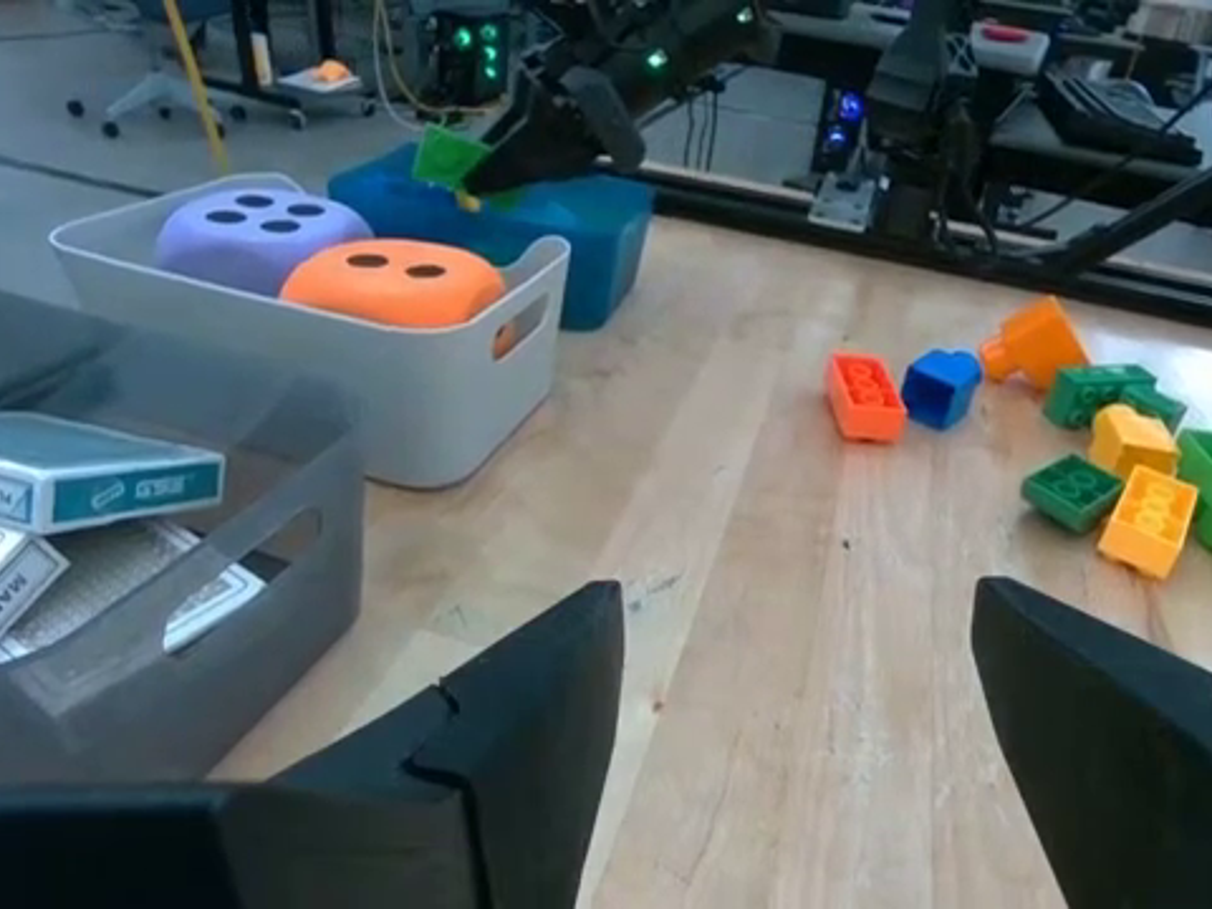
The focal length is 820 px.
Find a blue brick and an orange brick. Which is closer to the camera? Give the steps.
Blue brick: pixel (945, 374), depth ≈ 47.5 cm
Orange brick: pixel (1147, 528), depth ≈ 38.5 cm
Compare the depths: 38.5 < 47.5
Answer: orange brick
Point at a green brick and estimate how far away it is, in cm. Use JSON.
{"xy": [1069, 491], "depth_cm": 41.0}
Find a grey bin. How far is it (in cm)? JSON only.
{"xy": [102, 710], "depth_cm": 20.0}
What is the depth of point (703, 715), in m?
0.292
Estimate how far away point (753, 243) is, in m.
0.704
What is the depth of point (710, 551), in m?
0.366
